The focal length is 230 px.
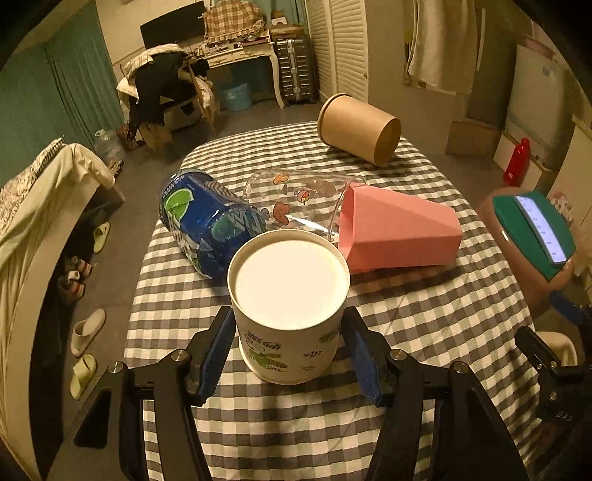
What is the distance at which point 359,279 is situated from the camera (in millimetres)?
182

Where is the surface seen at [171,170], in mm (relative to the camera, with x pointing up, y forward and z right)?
(614, 1441, -856)

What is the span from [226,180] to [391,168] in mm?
227

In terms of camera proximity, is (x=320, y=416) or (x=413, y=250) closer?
(x=320, y=416)

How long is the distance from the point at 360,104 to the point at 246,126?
1.763 meters

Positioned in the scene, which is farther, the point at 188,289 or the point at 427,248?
the point at 188,289

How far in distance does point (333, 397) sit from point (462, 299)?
13.4 cm

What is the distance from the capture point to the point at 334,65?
4.226 ft

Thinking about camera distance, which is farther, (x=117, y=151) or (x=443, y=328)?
(x=117, y=151)

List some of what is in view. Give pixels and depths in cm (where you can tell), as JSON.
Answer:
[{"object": "checked tablecloth", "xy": [425, 326], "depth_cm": 14.7}, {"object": "blue can", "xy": [207, 225], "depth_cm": 15.2}, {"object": "brown paper tub", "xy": [358, 128], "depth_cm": 23.8}, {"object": "pink box", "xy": [399, 229], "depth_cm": 14.0}, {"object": "white paper cup", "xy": [289, 307], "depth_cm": 8.9}, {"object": "clear glass", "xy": [296, 199]}]

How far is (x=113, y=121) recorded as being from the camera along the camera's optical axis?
1956 mm

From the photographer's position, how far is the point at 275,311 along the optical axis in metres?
0.088

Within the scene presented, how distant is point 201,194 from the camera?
6.74 inches

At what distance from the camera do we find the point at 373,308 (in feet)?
0.540

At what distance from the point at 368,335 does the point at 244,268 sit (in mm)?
62

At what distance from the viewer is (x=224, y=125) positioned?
1.814 meters

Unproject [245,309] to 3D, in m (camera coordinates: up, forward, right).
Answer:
(-0.023, 0.090, -0.017)

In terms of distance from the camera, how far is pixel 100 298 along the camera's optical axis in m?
0.828
